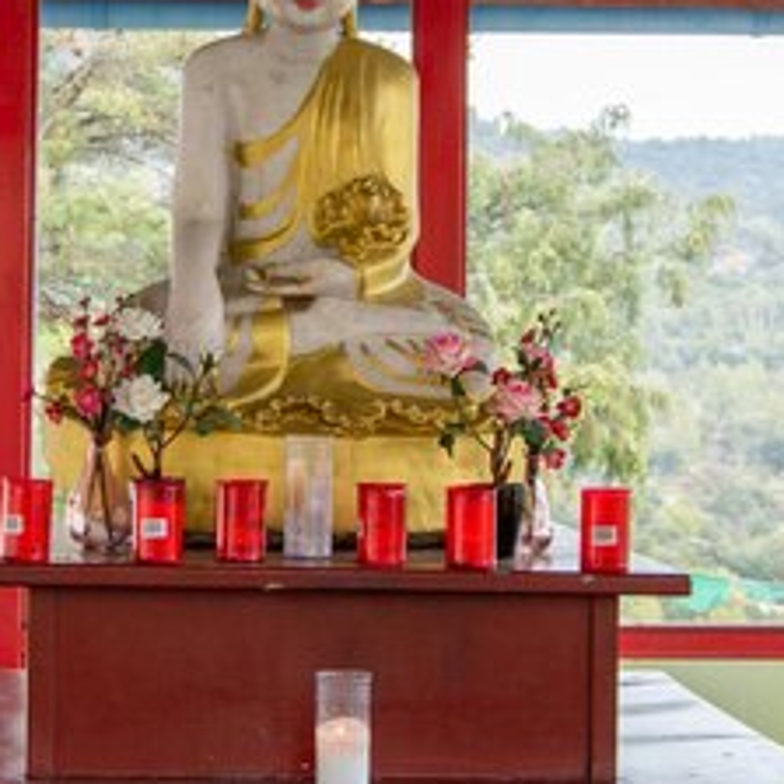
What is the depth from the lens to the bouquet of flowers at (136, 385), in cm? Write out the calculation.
Opposite edges: (83, 305), (217, 431)
Actual size across the line of sight ≈ 28.1 cm
Size in the image = √((217 − 83)² + (431 − 305)²) = 184 px
Focal length ≈ 2120 px
Distance = focal length × actual size ÷ size in the image = 2120 × 28.1 ÷ 184 = 323.8 cm
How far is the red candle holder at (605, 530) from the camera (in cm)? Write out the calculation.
Opposite edges: (606, 485), (606, 575)
Actual size across the line of sight ≈ 12.5 cm
Size in the image = 575 − 485 = 90 px
Distance = focal length × actual size ÷ size in the image = 2120 × 12.5 ÷ 90 = 294.4 cm
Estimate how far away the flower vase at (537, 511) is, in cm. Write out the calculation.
Opposite edges: (539, 464), (536, 556)
Actual size across the line of sight ≈ 14.3 cm
Size in the image = √((539 − 536)² + (556 − 464)²) = 92 px
Distance = focal length × actual size ÷ size in the image = 2120 × 14.3 ÷ 92 = 329.5 cm
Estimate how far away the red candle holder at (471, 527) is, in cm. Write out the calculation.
Opposite edges: (472, 482), (472, 571)
Actual size across the line of sight ≈ 12.2 cm
Size in the image = 571 − 482 = 89 px
Distance = focal length × actual size ÷ size in the image = 2120 × 12.2 ÷ 89 = 290.6 cm
